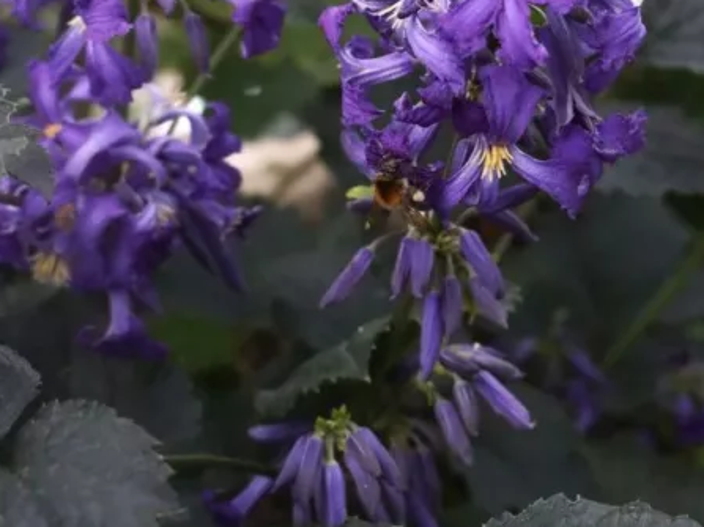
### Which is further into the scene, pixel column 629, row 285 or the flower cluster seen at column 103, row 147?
pixel column 629, row 285

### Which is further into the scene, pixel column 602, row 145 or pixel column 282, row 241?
pixel column 282, row 241

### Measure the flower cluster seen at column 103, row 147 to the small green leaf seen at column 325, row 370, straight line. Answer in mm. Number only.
71

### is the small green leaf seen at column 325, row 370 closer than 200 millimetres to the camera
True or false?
false

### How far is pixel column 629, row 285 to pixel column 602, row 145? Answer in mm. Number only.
191

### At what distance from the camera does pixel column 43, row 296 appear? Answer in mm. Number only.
446

